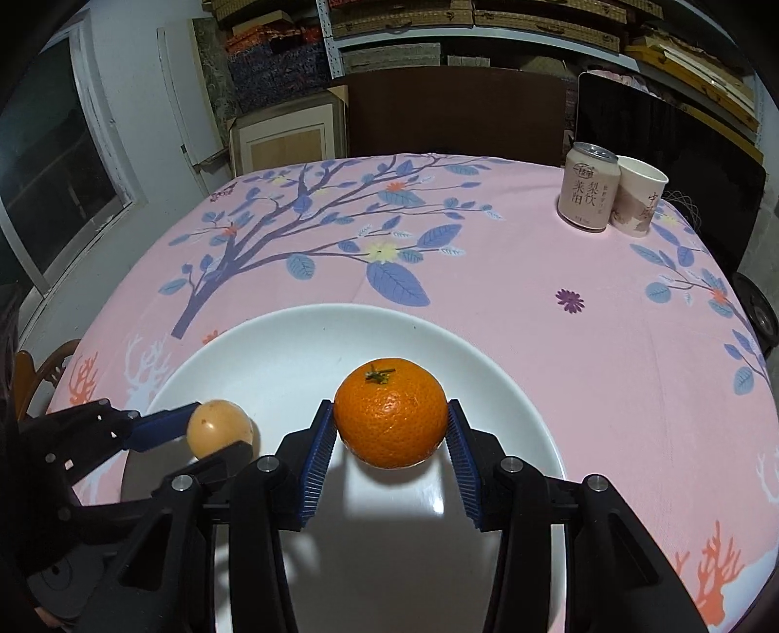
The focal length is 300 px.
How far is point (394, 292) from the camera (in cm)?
24.0
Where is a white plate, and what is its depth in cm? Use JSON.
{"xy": [390, 554], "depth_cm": 11.9}
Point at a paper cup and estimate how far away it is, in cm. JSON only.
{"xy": [631, 192], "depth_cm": 22.2}
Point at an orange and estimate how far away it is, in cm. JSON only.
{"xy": [390, 412], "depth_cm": 9.9}
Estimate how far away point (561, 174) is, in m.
0.353
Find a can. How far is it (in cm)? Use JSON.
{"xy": [590, 178], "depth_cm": 22.6}
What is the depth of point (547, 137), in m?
0.804
